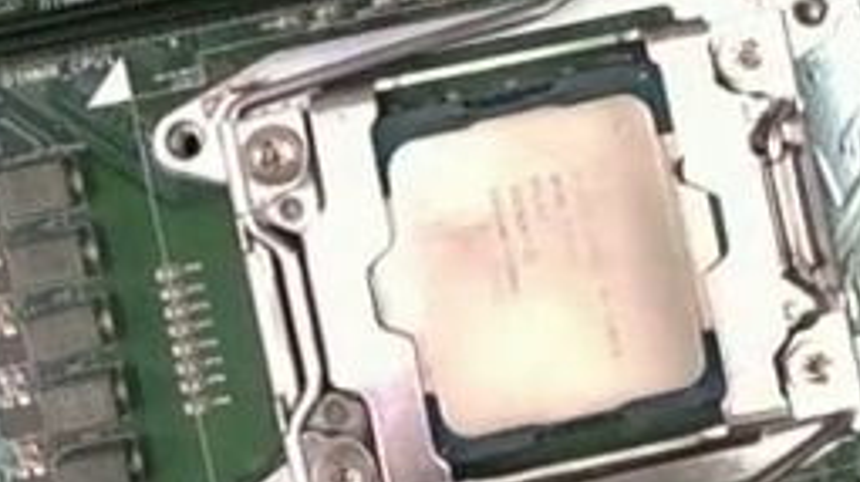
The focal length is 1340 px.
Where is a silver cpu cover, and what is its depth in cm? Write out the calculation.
Location: (517, 271)
Opposite edges: (261, 328), (819, 196)
Span in pixels = √((819 - 261)² + (328 - 196)²) = 573 px
True span ≈ 8.2 cm
Distance from the camera = focal length × true span / span in pixels = 1340 × 8.2 / 573 = 19.2 cm
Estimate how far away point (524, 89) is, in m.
0.191
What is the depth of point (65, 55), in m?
0.193
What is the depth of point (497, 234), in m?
0.188
